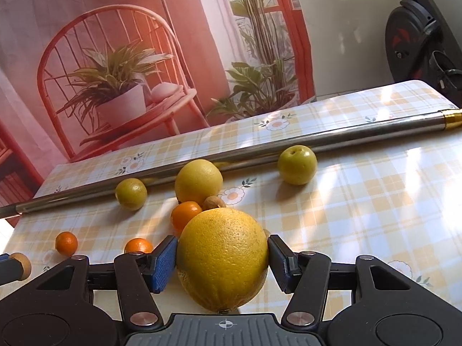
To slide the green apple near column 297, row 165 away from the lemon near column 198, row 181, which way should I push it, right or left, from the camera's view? right
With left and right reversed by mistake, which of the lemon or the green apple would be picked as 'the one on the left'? the green apple
